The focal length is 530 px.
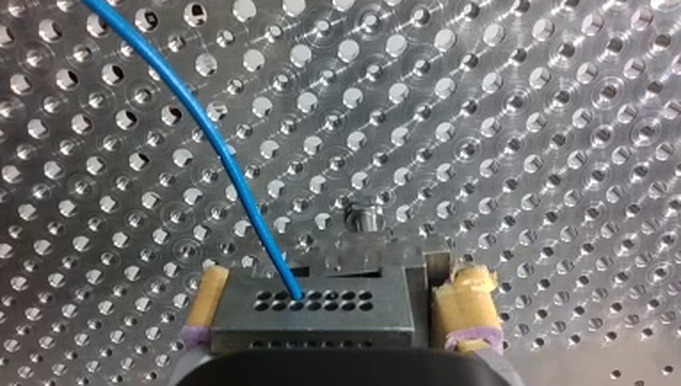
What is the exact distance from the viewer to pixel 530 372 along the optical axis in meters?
0.308

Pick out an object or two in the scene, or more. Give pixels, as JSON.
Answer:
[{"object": "thin blue cable", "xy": [217, 150]}, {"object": "grey connector block", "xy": [315, 324]}]

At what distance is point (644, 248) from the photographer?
270 mm

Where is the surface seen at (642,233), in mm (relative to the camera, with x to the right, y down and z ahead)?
(150, 20, 267)

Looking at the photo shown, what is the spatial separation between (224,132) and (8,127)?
0.313 feet

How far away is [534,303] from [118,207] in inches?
8.59

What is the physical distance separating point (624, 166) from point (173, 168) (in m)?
0.209

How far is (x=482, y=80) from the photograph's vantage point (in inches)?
9.13

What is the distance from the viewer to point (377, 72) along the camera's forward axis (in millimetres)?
230

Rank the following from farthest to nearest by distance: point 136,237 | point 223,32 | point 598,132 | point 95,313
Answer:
point 95,313
point 136,237
point 598,132
point 223,32

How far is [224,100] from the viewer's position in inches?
9.22

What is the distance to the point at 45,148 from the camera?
0.243 meters

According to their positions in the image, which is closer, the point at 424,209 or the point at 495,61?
the point at 495,61

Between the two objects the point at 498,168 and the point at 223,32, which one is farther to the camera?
the point at 498,168

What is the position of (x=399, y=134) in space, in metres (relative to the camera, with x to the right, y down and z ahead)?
(0.026, -0.026, 0.242)

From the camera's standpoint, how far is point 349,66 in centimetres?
22.8

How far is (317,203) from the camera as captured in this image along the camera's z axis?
25.8cm

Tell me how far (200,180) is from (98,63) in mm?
65
